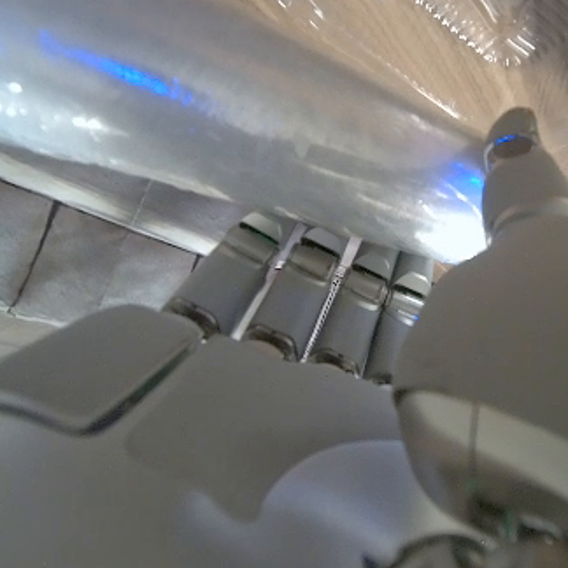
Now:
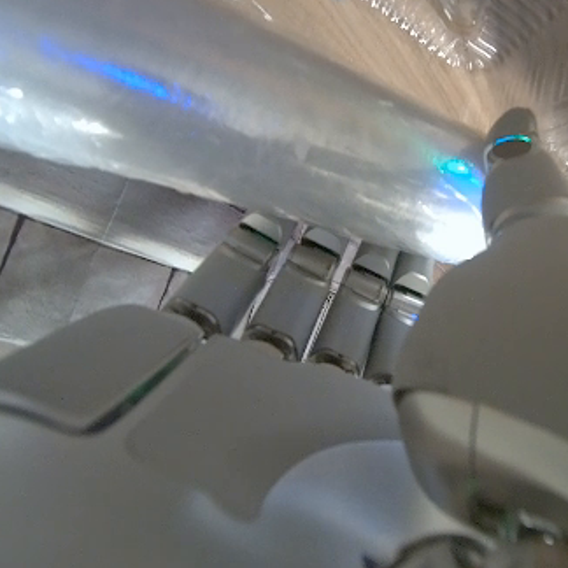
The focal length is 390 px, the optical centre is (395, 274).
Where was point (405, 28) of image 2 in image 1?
[446, 25]
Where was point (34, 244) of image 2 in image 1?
[68, 229]
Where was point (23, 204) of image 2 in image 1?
[58, 191]
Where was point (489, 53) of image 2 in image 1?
[527, 50]
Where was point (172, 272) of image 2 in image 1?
[197, 258]
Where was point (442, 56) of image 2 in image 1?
[480, 52]
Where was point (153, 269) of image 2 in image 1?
[179, 255]
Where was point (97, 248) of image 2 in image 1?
[126, 233]
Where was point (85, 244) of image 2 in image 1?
[115, 230]
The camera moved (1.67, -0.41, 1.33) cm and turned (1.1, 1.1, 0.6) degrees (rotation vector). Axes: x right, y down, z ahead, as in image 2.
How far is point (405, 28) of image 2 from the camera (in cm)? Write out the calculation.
In image 1: (446, 25)
Lens distortion: small, but non-square pixels can throw off triangulation
Estimated depth ≈ 20.2 cm
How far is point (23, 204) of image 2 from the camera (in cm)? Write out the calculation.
In image 1: (58, 191)
Lens distortion: small, but non-square pixels can throw off triangulation
Estimated depth ≈ 48.6 cm
